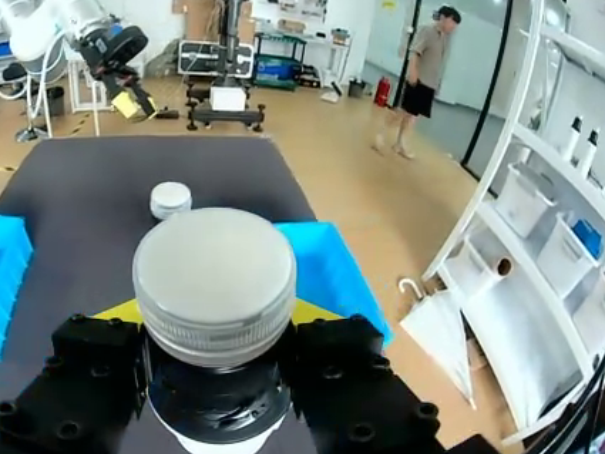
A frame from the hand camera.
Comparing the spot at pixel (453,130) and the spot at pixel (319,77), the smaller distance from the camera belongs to the spot at pixel (453,130).
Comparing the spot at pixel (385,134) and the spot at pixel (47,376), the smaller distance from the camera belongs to the spot at pixel (47,376).
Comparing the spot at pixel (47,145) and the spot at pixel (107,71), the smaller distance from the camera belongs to the spot at pixel (107,71).
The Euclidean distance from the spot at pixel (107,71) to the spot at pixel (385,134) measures 327 cm.
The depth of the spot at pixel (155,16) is 288 cm.
